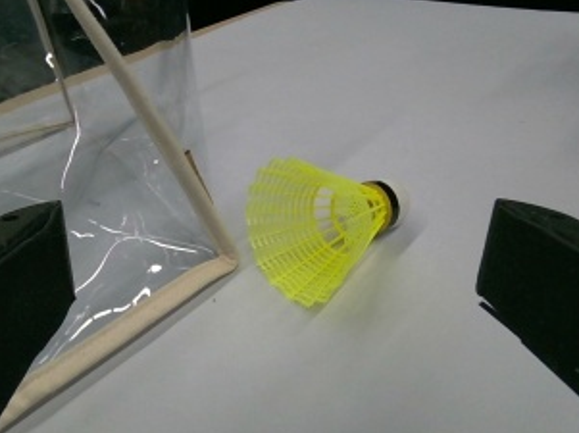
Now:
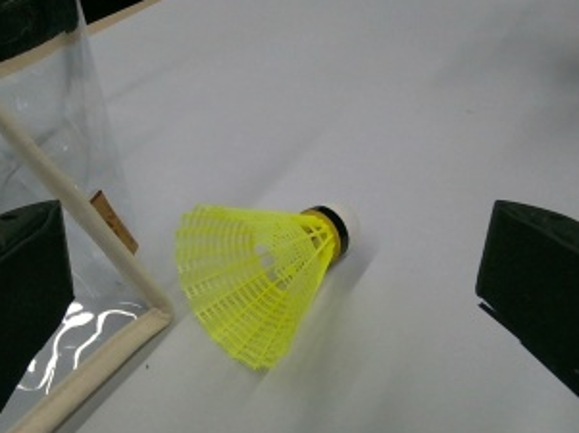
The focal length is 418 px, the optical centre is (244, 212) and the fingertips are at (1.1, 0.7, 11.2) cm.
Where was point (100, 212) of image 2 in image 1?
[190, 165]
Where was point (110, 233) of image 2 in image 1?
[196, 180]
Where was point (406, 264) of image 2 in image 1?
[451, 239]
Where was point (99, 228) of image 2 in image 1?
[189, 174]
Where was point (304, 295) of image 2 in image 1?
[357, 248]
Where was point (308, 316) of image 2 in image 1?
[357, 274]
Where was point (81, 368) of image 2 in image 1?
[152, 298]
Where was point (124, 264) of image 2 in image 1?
[204, 210]
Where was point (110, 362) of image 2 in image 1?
[178, 296]
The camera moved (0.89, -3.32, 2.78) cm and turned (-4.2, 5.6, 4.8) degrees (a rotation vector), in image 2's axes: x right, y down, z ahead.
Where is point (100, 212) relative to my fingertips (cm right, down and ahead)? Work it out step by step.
Match in image 1: (190, 165)
Lens distortion: small
Corrected for the turn = (190, 165) rotated by (4.2, -5.6, -4.8) degrees = (142, 139)
Parallax in y = 139 - 212 = -73 px
Pixels from centre = 139 - 212 = -73 px
Depth = (focal length * move down - pixels from centre * move ahead) / parallax = (418 * (-3.32) - (-73) * 2.78) / (-73) = (-1387.76 - (-202.94)) / (-73) = -1184.82 / (-73) = 16.2 cm
Right of the camera = (x - centre x) * depth / focal length = (100 - 244) * 16.2 / 418 = -5.6 cm
Down from the camera = (y - centre y) * depth / focal length = (212 - 212) * 16.2 / 418 = 0.0 cm
From the fingertips = (right, down, depth) - fingertips = (-5.6, 0.0, 16.2) - (1.1, 0.7, 11.2) = (-6.7, -0.7, 5.0) cm
If I closed now, would that point be between the fingertips? no
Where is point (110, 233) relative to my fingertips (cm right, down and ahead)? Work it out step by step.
Match in image 1: (196, 180)
Lens distortion: small
Corrected for the turn = (196, 180) rotated by (4.2, -5.6, -4.8) degrees = (150, 154)
Parallax in y = 154 - 233 = -79 px
Pixels from centre = 154 - 212 = -58 px
Depth = (focal length * move down - pixels from centre * move ahead) / parallax = (418 * (-3.32) - (-58) * 2.78) / (-79) = (-1387.76 - (-161.24)) / (-79) = -1226.52 / (-79) = 15.5 cm
Right of the camera = (x - centre x) * depth / focal length = (110 - 244) * 15.5 / 418 = -5.0 cm
Down from the camera = (y - centre y) * depth / focal length = (233 - 212) * 15.5 / 418 = 0.8 cm
From the fingertips = (right, down, depth) - fingertips = (-5.0, 0.8, 15.5) - (1.1, 0.7, 11.2) = (-6.1, 0.1, 4.3) cm
If I closed now, would that point be between the fingertips? no
